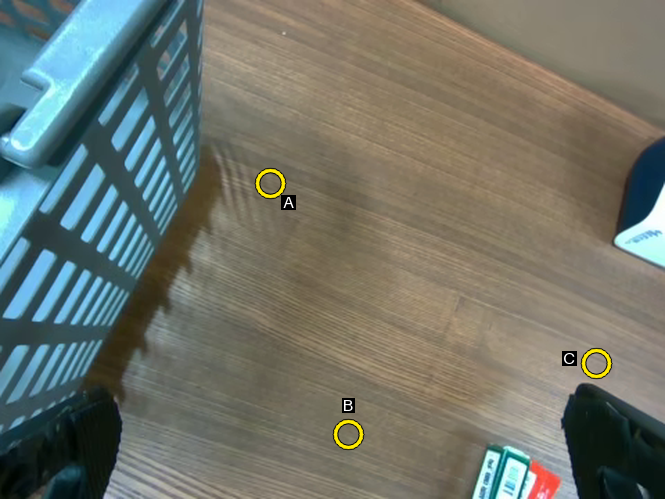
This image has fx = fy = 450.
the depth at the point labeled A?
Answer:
40.6 centimetres.
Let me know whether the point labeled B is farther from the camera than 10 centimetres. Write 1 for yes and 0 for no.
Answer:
1
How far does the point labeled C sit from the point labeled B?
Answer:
Just about 24.8 centimetres.
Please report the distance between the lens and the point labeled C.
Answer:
I'd say 42.0 centimetres.
